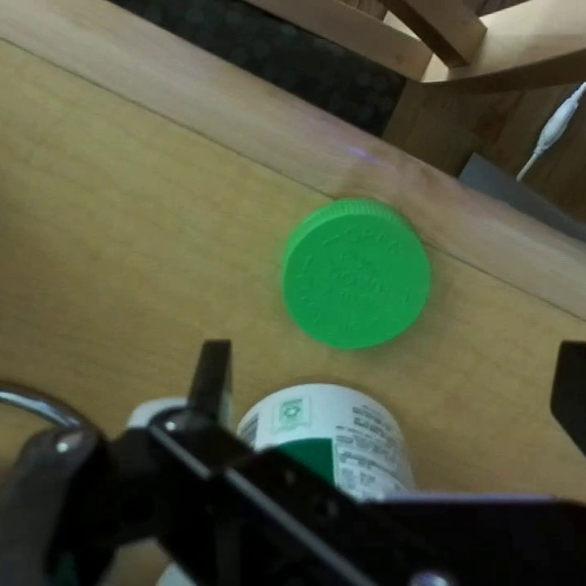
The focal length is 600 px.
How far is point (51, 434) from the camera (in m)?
0.107
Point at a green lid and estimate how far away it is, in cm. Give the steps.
Location: (356, 269)
Endpoints: (355, 199), (355, 347)
Apparent size = 347 − 199 = 148 px
Real size ≈ 6.0 cm
Depth = focal length × real size / apparent size = 600 × 6.0 / 148 = 24.3 cm
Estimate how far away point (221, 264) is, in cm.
25.2
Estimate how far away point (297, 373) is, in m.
0.272
